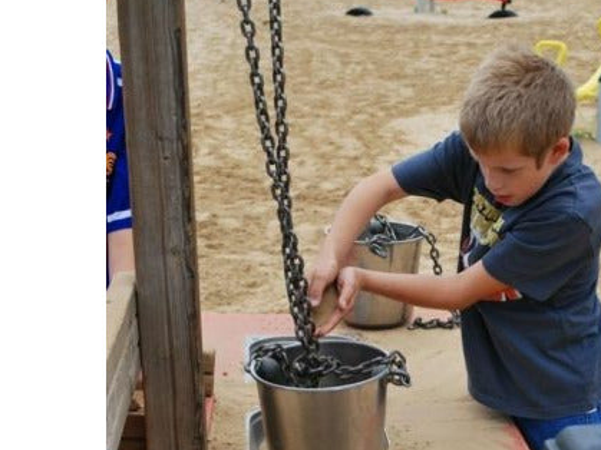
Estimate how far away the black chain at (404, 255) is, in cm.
299.6
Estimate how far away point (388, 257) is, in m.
3.021
